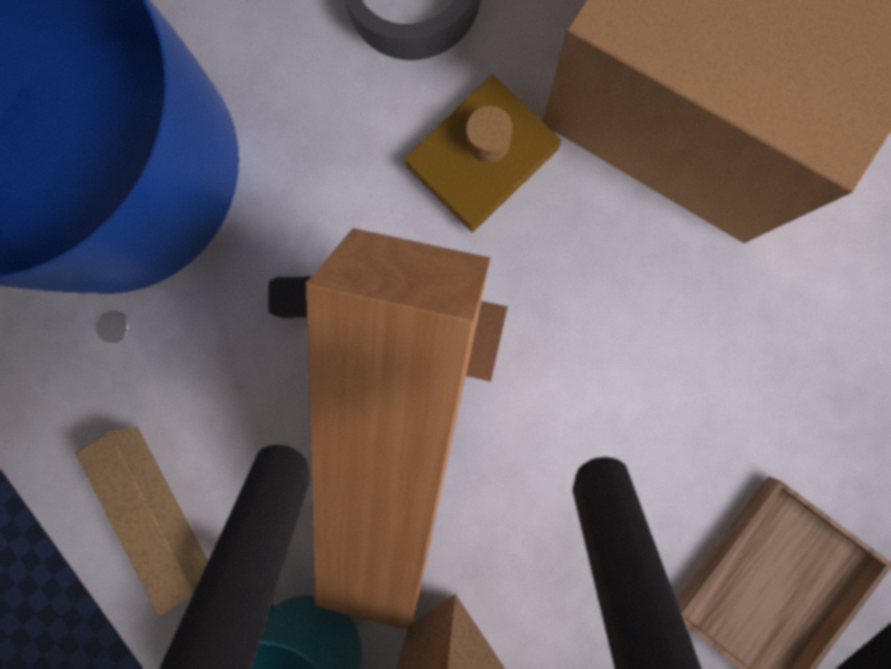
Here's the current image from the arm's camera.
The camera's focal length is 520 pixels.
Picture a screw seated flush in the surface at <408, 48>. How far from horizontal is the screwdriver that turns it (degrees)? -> 0
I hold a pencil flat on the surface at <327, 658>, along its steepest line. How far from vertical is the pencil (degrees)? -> 3
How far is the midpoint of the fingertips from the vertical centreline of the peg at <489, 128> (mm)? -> 178
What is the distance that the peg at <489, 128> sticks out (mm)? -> 20
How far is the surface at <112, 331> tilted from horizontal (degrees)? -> 0
